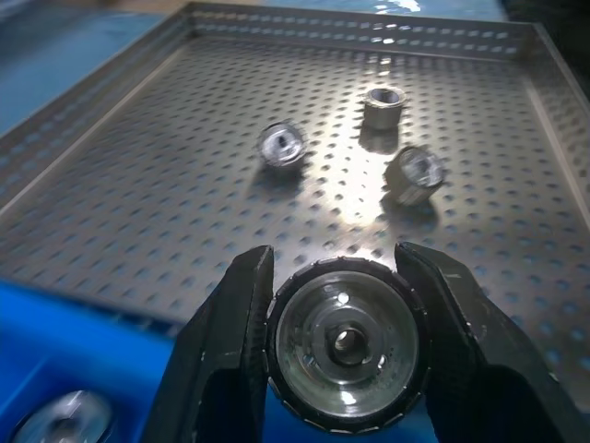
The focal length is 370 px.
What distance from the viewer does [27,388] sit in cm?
14.2

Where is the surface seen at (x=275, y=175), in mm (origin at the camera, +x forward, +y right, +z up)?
(281, -15, 37)

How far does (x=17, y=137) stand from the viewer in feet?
0.893

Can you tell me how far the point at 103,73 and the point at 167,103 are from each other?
0.064 metres

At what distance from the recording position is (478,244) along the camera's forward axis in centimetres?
22.9

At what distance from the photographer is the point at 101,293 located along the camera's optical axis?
8.38 inches

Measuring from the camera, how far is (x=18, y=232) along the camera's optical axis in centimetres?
25.1

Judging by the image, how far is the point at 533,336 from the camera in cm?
18.5

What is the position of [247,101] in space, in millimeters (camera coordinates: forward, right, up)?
(363, -47, 124)

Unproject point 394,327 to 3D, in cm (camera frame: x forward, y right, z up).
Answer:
(8.1, 2.3, -2.3)

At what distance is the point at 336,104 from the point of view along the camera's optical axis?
351 mm

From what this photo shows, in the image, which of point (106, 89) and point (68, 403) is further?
point (106, 89)

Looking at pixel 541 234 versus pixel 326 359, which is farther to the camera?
pixel 541 234

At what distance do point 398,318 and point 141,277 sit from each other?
18.2 cm

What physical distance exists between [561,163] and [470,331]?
11.45 inches

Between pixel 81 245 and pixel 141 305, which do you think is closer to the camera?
pixel 141 305

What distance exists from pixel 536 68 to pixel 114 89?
0.428 meters

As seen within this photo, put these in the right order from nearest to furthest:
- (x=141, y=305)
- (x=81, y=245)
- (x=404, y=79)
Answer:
(x=141, y=305), (x=81, y=245), (x=404, y=79)

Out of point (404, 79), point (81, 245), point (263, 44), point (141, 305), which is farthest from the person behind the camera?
point (263, 44)

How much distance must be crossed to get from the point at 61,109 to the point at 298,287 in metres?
0.318

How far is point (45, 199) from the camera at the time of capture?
0.891 ft

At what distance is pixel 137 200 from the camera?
0.267 metres

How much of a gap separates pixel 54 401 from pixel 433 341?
5.91 inches
